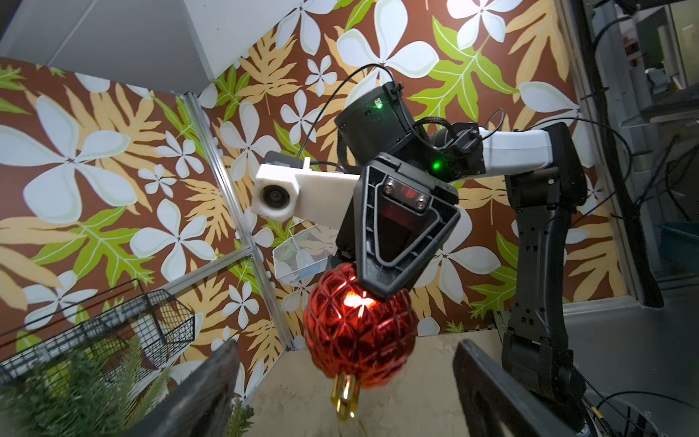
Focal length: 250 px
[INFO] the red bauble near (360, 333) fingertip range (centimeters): 1
